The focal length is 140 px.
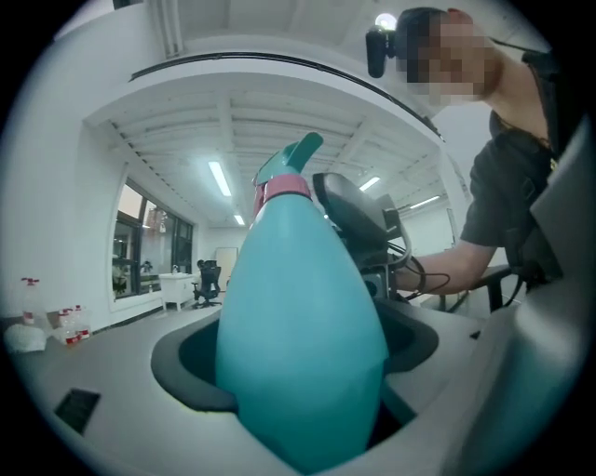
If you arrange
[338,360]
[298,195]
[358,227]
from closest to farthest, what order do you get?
[338,360], [298,195], [358,227]

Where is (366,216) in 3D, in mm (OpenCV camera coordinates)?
(54, -17, 107)

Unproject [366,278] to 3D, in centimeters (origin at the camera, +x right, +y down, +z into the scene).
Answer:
(6.3, 4.0, 12.2)

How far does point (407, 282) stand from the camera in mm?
179

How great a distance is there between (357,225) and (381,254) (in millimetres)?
43

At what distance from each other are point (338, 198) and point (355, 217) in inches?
0.79

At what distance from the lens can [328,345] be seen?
0.129 feet

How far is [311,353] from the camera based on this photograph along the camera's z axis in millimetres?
38

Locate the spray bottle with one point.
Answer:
[301, 298]

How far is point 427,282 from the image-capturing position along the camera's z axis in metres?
0.177

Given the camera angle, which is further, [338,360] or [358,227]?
[358,227]

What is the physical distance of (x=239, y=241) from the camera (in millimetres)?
4692

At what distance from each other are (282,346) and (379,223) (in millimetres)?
115

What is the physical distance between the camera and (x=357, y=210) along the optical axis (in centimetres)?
10.5

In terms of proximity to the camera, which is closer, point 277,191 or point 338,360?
point 338,360

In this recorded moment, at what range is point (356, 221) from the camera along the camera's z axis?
0.108 m

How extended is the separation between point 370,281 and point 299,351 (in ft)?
0.343

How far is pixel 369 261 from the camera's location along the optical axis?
0.410 ft
